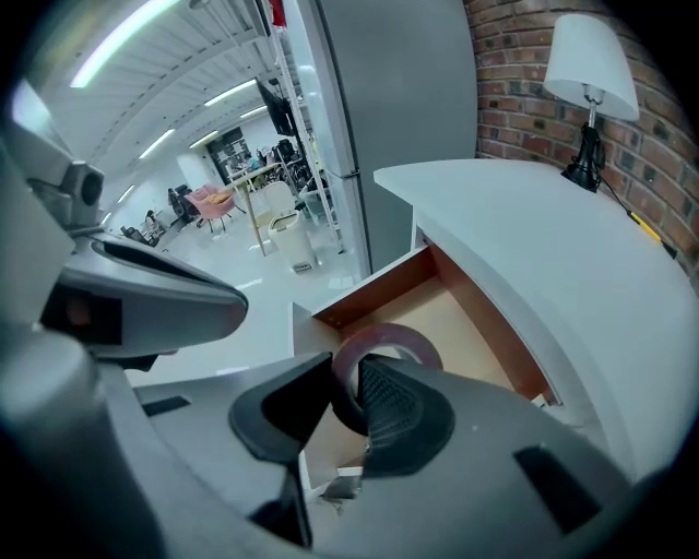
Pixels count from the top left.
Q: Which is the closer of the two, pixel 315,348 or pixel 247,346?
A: Pixel 315,348
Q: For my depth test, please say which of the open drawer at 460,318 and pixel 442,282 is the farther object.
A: Pixel 442,282
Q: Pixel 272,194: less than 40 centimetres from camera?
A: No
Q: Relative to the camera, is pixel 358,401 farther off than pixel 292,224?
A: No
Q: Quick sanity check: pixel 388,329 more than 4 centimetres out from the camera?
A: Yes
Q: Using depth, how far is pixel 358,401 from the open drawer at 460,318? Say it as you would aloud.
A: Twenty-seven centimetres
